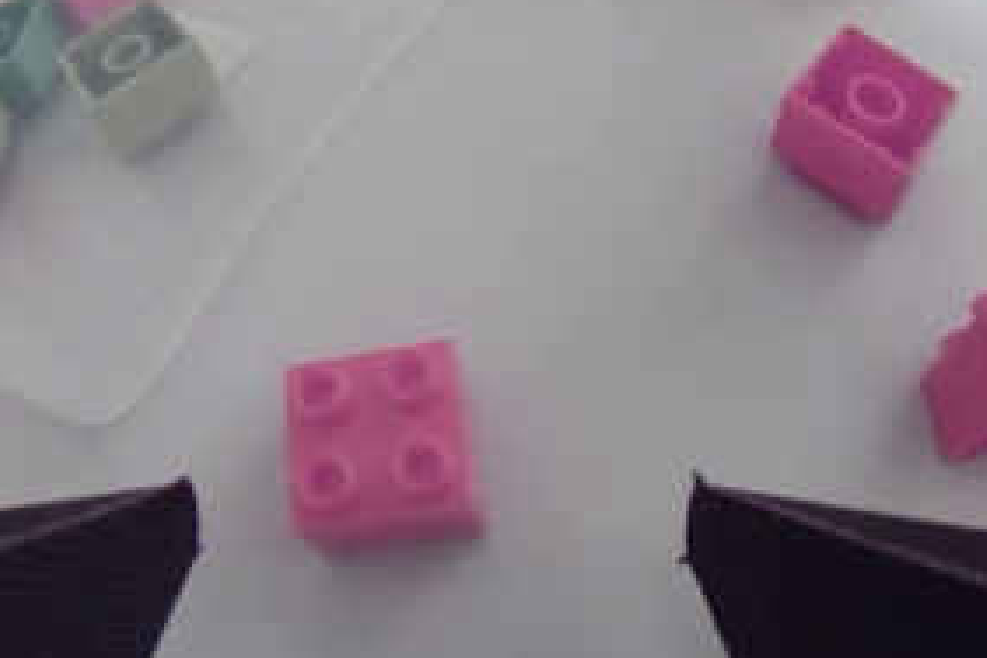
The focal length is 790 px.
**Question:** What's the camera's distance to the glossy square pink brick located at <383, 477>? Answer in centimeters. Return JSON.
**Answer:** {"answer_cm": 12.7}

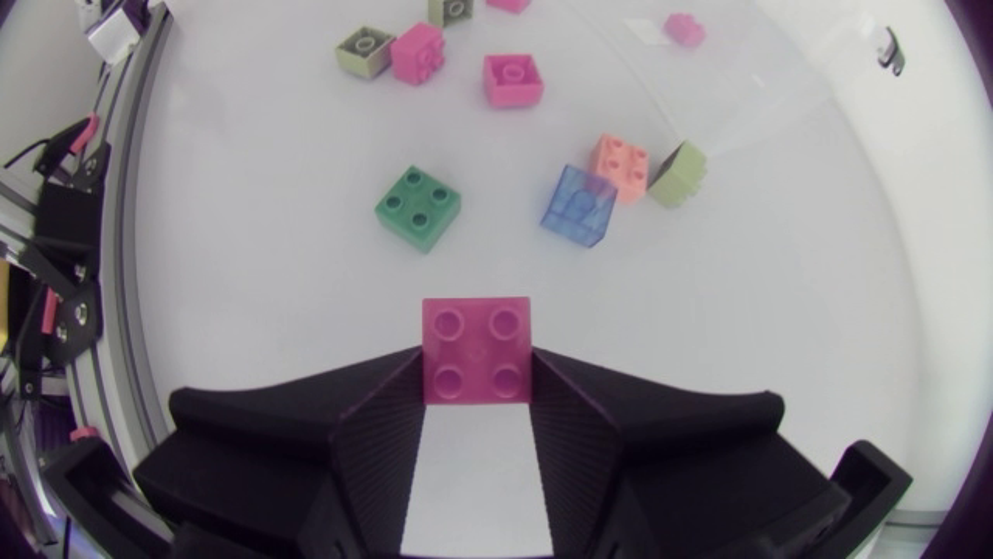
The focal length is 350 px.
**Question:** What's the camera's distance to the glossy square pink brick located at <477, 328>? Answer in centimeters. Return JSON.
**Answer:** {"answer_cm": 9.7}

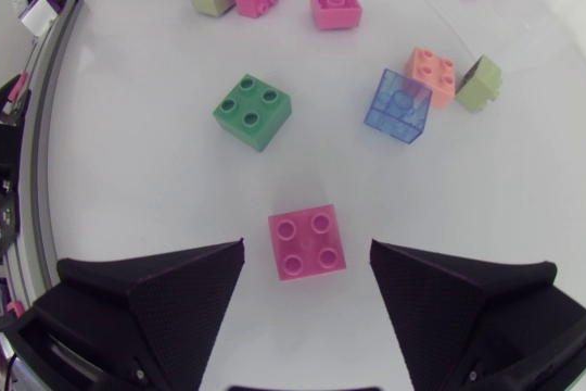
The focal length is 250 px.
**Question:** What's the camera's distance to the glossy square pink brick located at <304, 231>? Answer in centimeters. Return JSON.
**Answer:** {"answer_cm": 11.4}

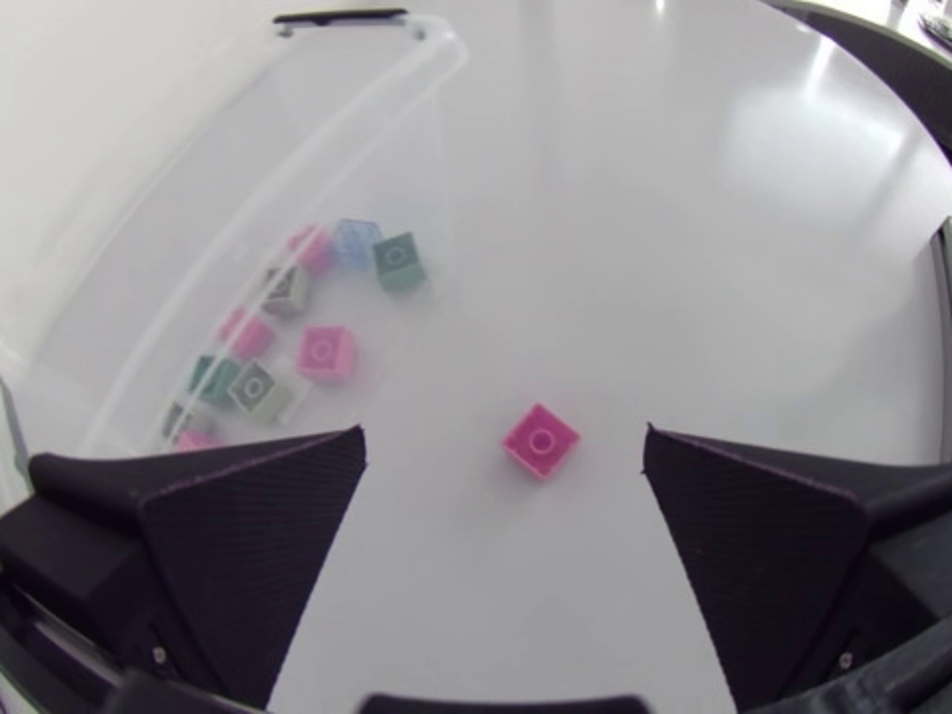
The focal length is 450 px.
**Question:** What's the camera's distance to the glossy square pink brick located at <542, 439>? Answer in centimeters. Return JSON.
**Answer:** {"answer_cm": 24.0}

